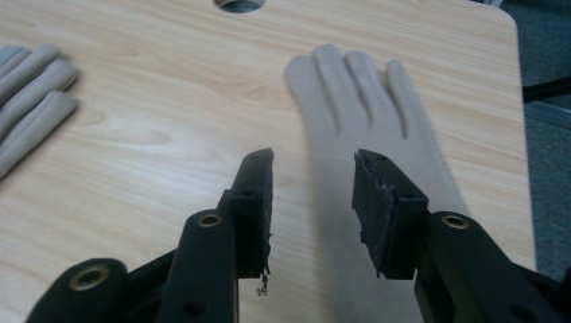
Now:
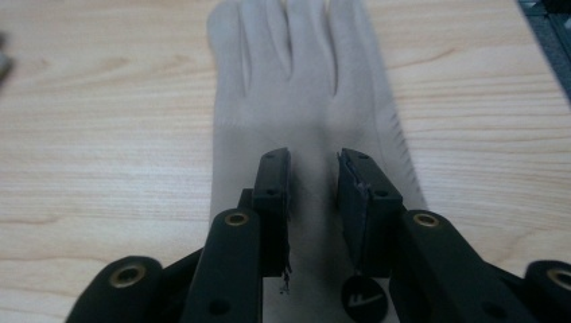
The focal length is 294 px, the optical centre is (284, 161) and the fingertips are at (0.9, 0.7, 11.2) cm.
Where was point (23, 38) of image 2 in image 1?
[95, 82]
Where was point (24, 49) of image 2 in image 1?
[92, 94]
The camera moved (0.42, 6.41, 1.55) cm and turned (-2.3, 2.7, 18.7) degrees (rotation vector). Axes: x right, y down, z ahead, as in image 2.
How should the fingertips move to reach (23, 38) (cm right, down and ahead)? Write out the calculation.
Match in image 1: (95, 82)
Lens distortion: small
Corrected for the turn = (95, 82) rotated by (2.3, -2.7, -18.7) degrees = (55, 137)
Shift in y = 137 - 38 = 99 px
Pixels from centre = 137 - 161 = -24 px
Depth = (focal length · move down - pixels from centre · move ahead) / shift = (294 · 6.41 - (-24) · 1.55) / 99 = (1884.54 - (-37.2)) / 99 = 1921.74 / 99 = 19.4 cm
Right of the camera ≈ -17.4 cm
Down from the camera ≈ -8.2 cm
Offset = (right, down, depth) - fingertips = (-17.4, -8.2, 19.4) - (0.9, 0.7, 11.2) = (-18.3, -8.9, 8.2) cm
Would closing now pinch that exact spot? no
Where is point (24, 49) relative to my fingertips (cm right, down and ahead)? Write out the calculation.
Match in image 1: (92, 94)
Lens distortion: small
Corrected for the turn = (92, 94) rotated by (2.3, -2.7, -18.7) degrees = (57, 149)
Shift in y = 149 - 49 = 100 px
Pixels from centre = 149 - 161 = -12 px
Depth = (focal length · move down - pixels from centre · move ahead) / shift = (294 · 6.41 - (-12) · 1.55) / 100 = (1884.54 - (-18.6)) / 100 = 1903.14 / 100 = 19.0 cm
Right of the camera ≈ -17.0 cm
Down from the camera ≈ -7.3 cm
Offset = (right, down, depth) - fingertips = (-17.0, -7.3, 19.0) - (0.9, 0.7, 11.2) = (-17.9, -8.0, 7.8) cm
Would closing now pinch that exact spot? no
